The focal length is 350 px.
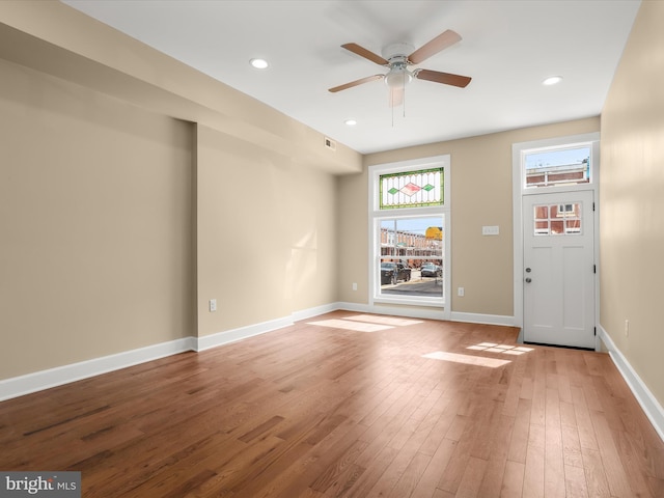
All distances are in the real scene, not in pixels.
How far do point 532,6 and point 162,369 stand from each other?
167 inches

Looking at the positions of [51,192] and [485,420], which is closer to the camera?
[485,420]

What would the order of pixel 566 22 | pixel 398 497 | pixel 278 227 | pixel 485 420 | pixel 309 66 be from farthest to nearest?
pixel 278 227
pixel 309 66
pixel 566 22
pixel 485 420
pixel 398 497

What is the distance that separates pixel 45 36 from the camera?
2.36 meters

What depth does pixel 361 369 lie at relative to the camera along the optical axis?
3.27 m

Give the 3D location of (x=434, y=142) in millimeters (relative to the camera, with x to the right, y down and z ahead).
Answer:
(1653, -1720, 5656)

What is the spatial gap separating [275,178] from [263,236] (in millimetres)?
862

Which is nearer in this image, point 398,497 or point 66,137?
point 398,497

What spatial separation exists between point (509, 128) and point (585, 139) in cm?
93

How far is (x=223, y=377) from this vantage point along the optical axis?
3088 mm

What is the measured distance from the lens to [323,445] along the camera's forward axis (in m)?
1.99

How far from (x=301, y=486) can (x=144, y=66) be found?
3.27 m

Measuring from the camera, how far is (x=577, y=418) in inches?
90.7

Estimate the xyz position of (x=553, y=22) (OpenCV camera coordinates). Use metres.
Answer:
(1.70, -1.74, 2.68)

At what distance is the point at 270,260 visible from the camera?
493 cm

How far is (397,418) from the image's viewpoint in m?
2.31

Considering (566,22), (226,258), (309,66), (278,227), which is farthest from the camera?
(278,227)

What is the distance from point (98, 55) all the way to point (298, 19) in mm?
1534

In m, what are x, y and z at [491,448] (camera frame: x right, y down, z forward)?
(0.89, 1.11, 1.95)

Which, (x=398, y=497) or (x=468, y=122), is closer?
(x=398, y=497)

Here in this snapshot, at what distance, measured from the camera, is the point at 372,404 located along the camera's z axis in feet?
8.31

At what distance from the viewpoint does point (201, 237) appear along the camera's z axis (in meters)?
3.99

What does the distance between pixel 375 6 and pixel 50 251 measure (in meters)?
3.18
